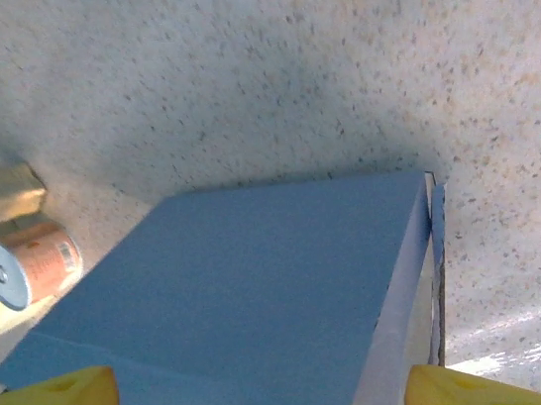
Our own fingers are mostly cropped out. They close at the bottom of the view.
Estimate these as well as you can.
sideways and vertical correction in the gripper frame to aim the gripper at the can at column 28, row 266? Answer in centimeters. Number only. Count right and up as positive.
(-21.1, -10.5)

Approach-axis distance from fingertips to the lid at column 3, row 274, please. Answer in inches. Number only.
9.8

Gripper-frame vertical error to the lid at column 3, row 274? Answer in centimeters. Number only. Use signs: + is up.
-12.1

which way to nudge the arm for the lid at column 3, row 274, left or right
left

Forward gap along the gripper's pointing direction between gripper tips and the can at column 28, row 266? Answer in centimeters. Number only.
23.8

